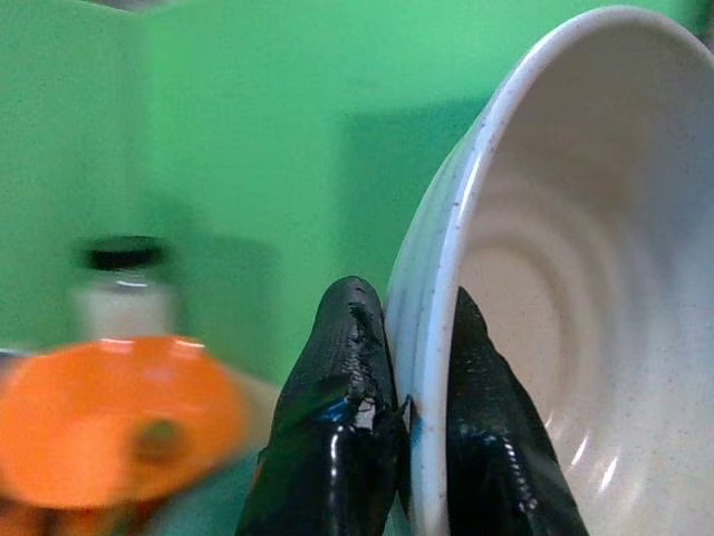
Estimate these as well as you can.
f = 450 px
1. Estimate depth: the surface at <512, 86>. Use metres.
0.064 metres.
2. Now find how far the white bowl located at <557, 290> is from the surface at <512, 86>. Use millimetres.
99 millimetres.
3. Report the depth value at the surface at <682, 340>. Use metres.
0.151 metres.
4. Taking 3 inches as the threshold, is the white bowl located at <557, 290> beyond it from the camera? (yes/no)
Yes.
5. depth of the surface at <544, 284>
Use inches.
5.6 inches.
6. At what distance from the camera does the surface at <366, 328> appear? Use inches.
2.8 inches.
